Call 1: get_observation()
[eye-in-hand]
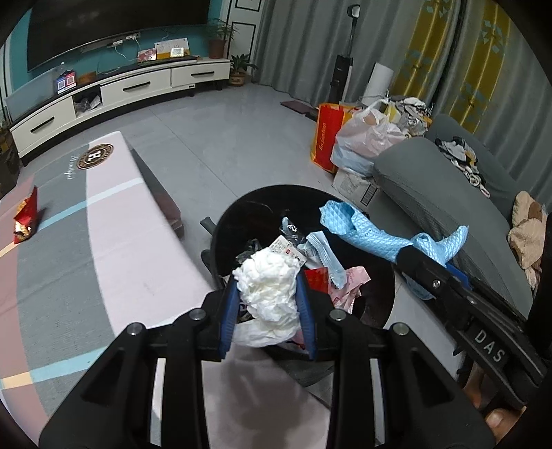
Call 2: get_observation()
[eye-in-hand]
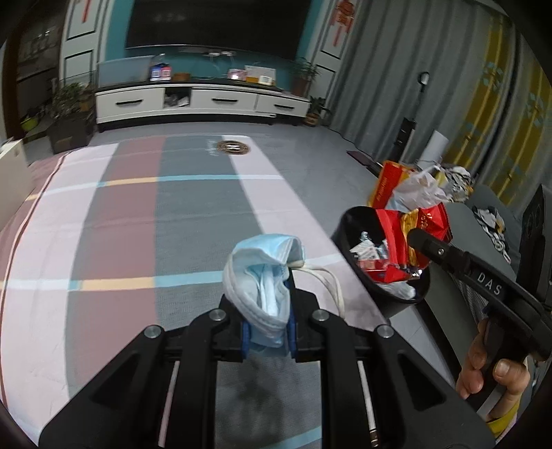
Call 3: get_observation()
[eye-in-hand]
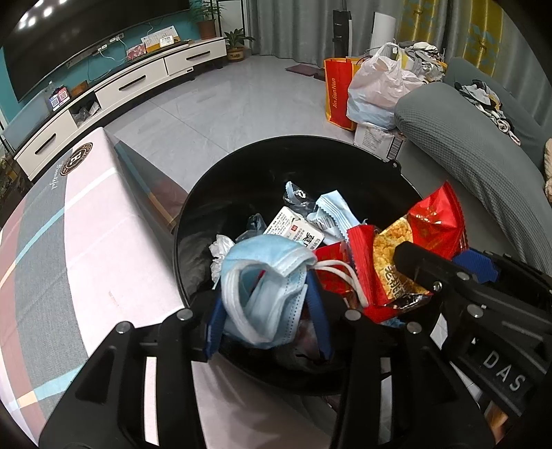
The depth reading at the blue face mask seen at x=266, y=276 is eleven centimetres.
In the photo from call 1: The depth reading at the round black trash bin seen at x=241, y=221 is twenty-seven centimetres.
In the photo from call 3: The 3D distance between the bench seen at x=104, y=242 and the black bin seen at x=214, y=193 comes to twelve centimetres.
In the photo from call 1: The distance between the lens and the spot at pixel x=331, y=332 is seven centimetres.
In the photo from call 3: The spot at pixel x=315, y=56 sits one hundred fifty-three centimetres from the camera.
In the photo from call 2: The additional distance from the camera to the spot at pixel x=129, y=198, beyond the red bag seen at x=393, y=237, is fourteen centimetres.
